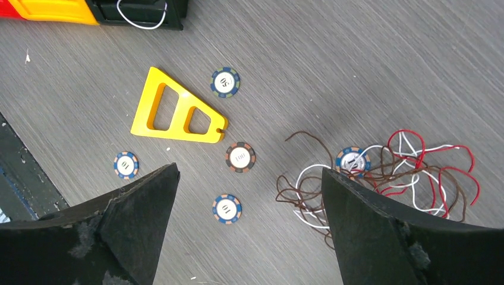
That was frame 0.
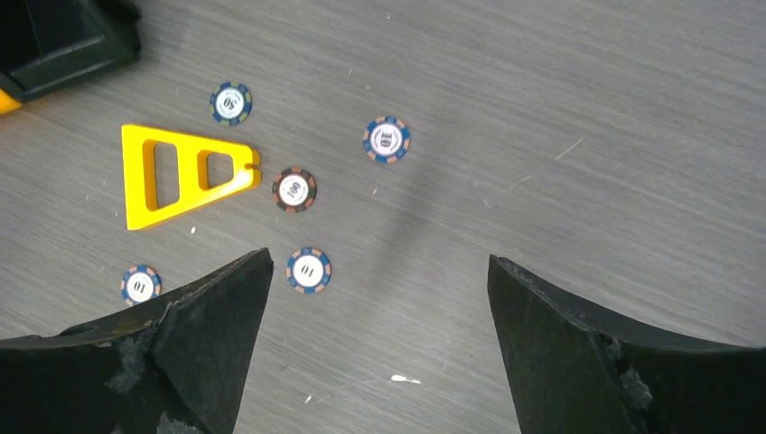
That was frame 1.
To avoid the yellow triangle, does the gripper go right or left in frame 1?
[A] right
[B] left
A
